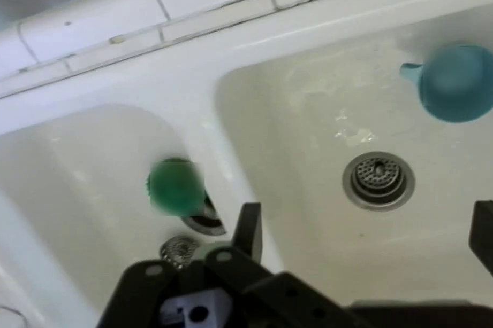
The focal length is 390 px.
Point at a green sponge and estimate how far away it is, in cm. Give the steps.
Pixel: (175, 186)
Edge pixels: (175, 158), (175, 215)
Apparent size = 215 − 158 = 57 px
Physical size ≈ 10.1 cm
Distance from the camera = focal length × physical size ÷ apparent size = 390 × 10.1 ÷ 57 = 69.1 cm
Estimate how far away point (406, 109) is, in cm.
55.3
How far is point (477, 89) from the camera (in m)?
0.488
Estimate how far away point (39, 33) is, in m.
0.367
